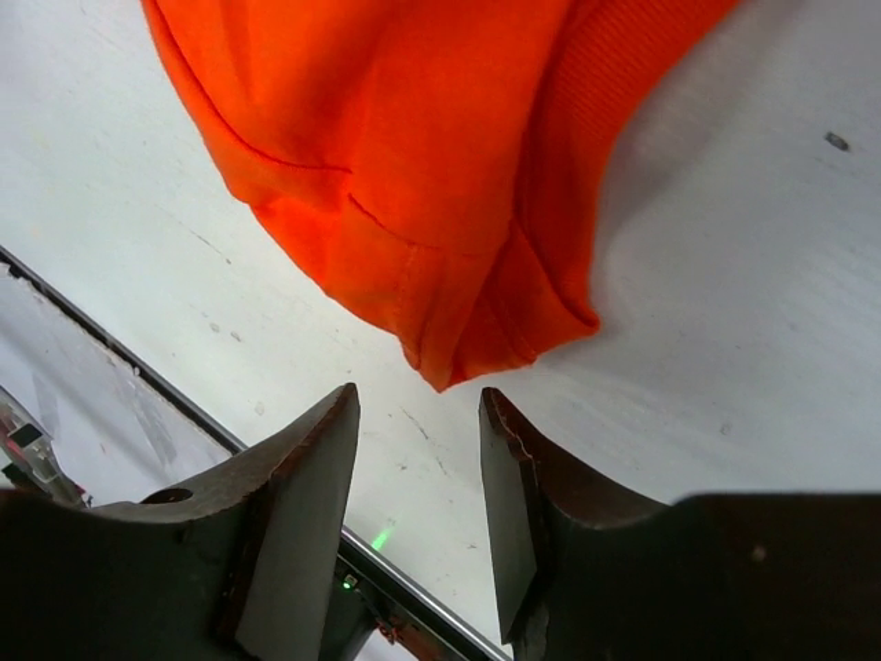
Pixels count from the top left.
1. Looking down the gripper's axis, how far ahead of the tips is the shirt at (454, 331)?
0.3 inches
